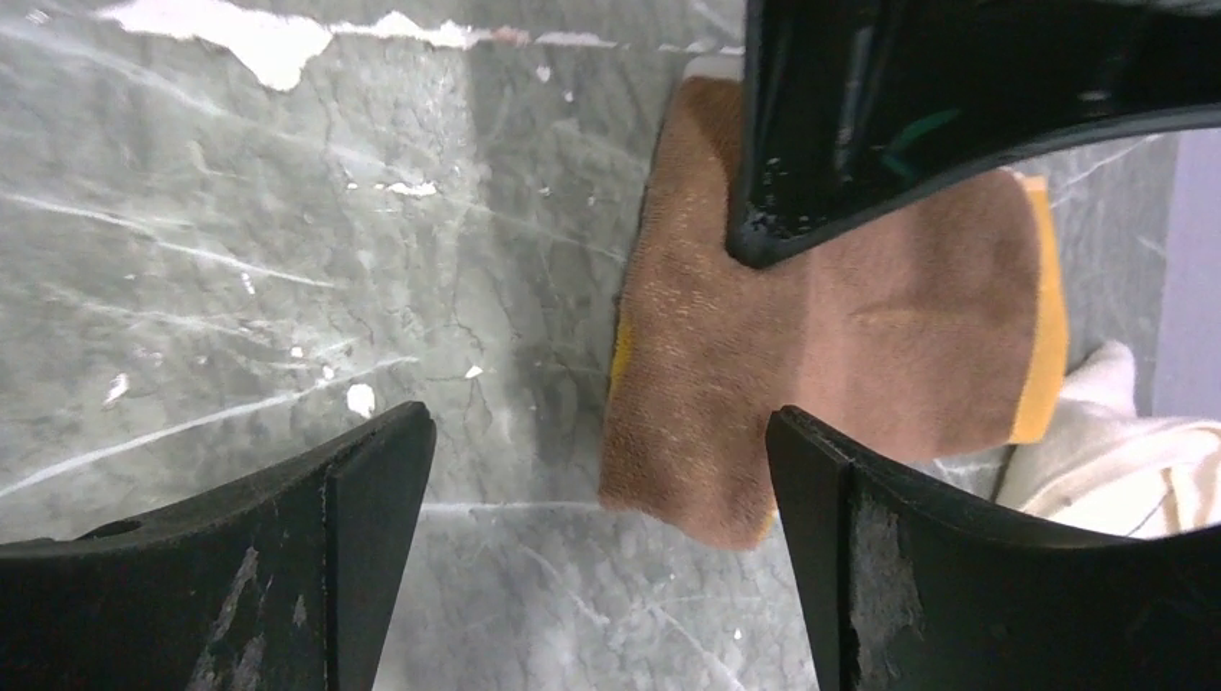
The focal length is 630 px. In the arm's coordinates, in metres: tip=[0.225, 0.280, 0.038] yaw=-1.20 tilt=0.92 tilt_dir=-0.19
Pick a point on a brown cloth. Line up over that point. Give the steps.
Brown cloth: pixel (879, 334)
Going straight down, the gripper lands at: (533, 395)
Offset right in the image ≈ 0.136 m
Offset up in the image ≈ 0.011 m
Image right, in the arm's axes = (cos(yaw), sin(yaw)) = (cos(-1.20), sin(-1.20)) = (0.362, -0.932)
Image up, in the arm's axes = (-sin(yaw), cos(yaw)) = (0.932, 0.362)
Move = offset right × image right + offset up × image up = 0.136 × (0.362, -0.932) + 0.011 × (0.932, 0.362) = (0.059, -0.123) m
Target = tip + move = (0.225, 0.280) + (0.059, -0.123) = (0.284, 0.157) m
Distance to move = √(0.059² + (-0.123)²) = 0.136 m
Lined up already (within 0.02 m)? 0.136 ≥ 0.02, so no
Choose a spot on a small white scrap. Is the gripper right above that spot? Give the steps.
Small white scrap: pixel (362, 402)
Going straight down, the gripper lands at: (533, 395)
Offset right in the image ≈ -0.046 m
Offset up in the image ≈ 0.004 m
Image right, in the arm's axes = (cos(yaw), sin(yaw)) = (cos(-1.20), sin(-1.20)) = (0.362, -0.932)
Image up, in the arm's axes = (-sin(yaw), cos(yaw)) = (0.932, 0.362)
Move = offset right × image right + offset up × image up = -0.046 × (0.362, -0.932) + 0.004 × (0.932, 0.362) = (-0.013, 0.044) m
Target = tip + move = (0.225, 0.280) + (-0.013, 0.044) = (0.212, 0.324) m
Distance to move = √((-0.013)² + 0.044²) = 0.046 m
Lined up (within 0.02 m)? 0.046 ≥ 0.02, so no
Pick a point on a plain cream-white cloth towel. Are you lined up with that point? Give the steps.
Plain cream-white cloth towel: pixel (1116, 475)
Going straight down, the gripper lands at: (533, 395)
Offset right in the image ≈ 0.292 m
Offset up in the image ≈ -0.066 m
Image right, in the arm's axes = (cos(yaw), sin(yaw)) = (cos(-1.20), sin(-1.20)) = (0.362, -0.932)
Image up, in the arm's axes = (-sin(yaw), cos(yaw)) = (0.932, 0.362)
Move = offset right × image right + offset up × image up = 0.292 × (0.362, -0.932) + (-0.066) × (0.932, 0.362) = (0.044, -0.296) m
Target = tip + move = (0.225, 0.280) + (0.044, -0.296) = (0.269, -0.016) m
Distance to move = √(0.044² + (-0.296)²) = 0.299 m
Lined up (within 0.02 m)? 0.299 ≥ 0.02, so no
